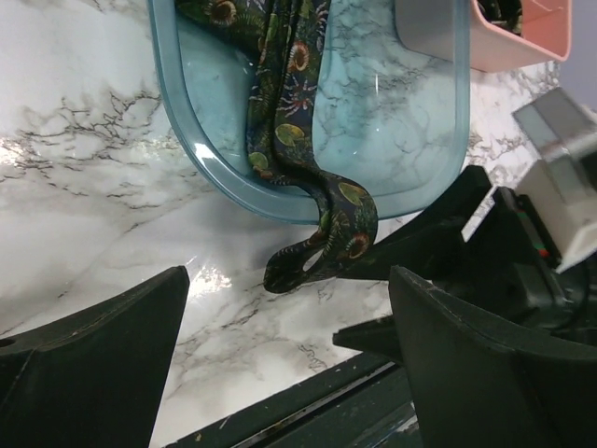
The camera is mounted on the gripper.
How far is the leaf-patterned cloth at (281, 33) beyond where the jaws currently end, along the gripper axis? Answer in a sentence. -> For the fingertips to be even with the leaf-patterned cloth at (281, 33), the arm must advance 17cm.
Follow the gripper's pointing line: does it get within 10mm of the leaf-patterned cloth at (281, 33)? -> No
